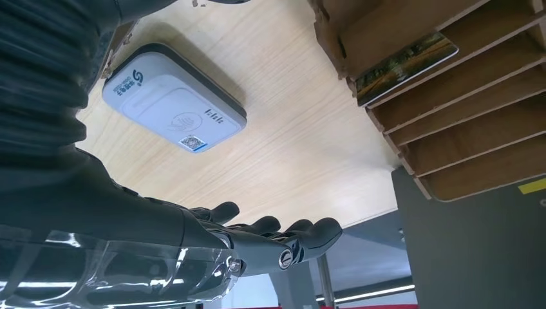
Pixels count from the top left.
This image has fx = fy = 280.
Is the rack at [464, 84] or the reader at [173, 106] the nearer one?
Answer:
It looks like the rack is nearer.
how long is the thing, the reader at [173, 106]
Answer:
Maybe 12.2 cm.
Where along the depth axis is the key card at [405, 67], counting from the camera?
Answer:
I'd estimate 14.8 cm.
